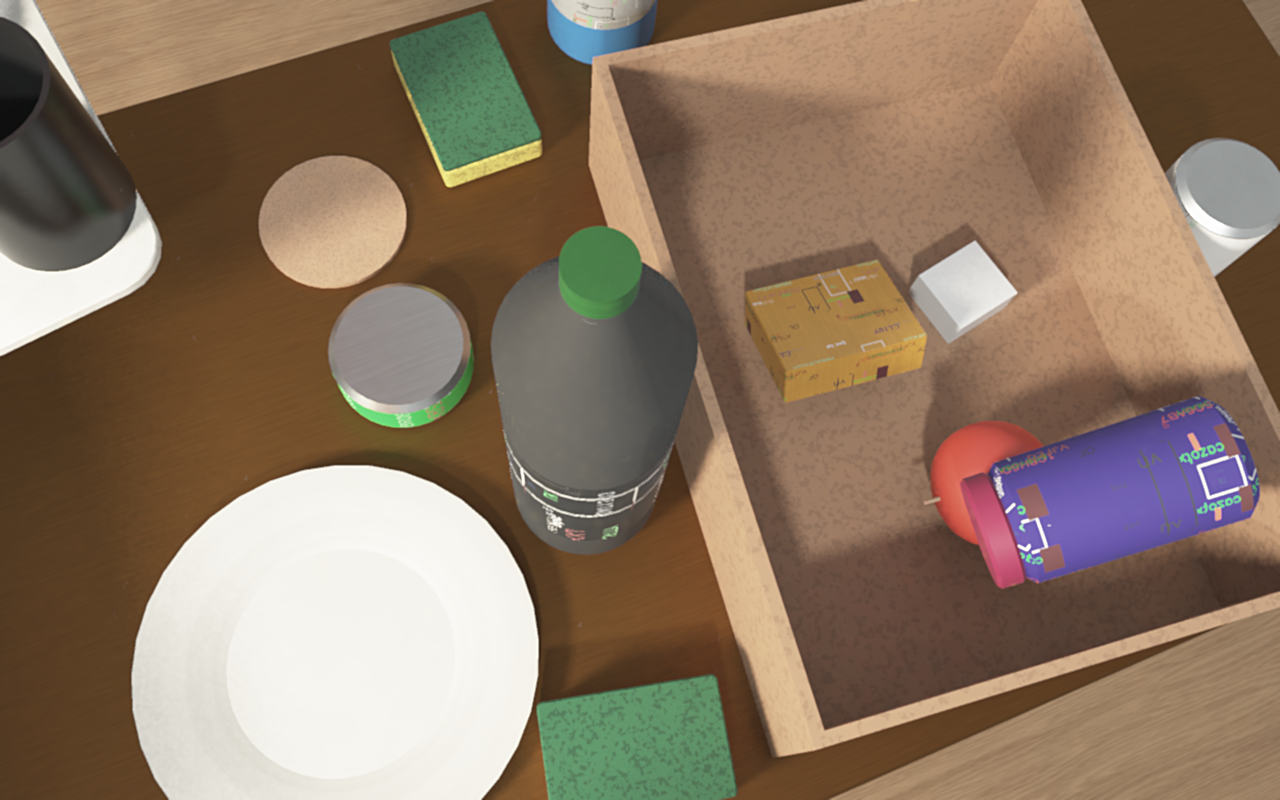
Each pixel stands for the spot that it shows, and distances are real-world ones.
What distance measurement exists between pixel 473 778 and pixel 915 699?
25.9 centimetres

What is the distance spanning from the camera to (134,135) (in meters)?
0.767

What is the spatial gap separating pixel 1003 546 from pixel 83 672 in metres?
0.512

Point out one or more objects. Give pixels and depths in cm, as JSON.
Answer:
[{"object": "block", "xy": [961, 292], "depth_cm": 73.5}, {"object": "box", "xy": [833, 330], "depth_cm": 69.9}]

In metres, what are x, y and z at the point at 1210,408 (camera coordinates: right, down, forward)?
(0.286, 0.004, 0.578)

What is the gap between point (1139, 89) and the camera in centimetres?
82.8

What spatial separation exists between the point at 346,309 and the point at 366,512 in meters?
0.124

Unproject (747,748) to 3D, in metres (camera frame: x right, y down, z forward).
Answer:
(0.062, 0.201, 0.664)

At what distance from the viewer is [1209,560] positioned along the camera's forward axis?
0.704m

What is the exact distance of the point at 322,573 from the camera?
677 mm

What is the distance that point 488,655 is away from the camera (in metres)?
0.661

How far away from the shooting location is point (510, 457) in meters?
0.591

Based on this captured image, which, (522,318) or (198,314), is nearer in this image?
(522,318)

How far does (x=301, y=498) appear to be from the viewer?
0.682 m

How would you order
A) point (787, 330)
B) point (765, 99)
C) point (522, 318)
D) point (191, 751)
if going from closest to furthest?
point (522, 318) → point (191, 751) → point (787, 330) → point (765, 99)

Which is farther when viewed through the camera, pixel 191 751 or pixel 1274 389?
pixel 1274 389

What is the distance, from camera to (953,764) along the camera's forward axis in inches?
49.89

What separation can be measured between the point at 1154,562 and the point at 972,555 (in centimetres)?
11.4
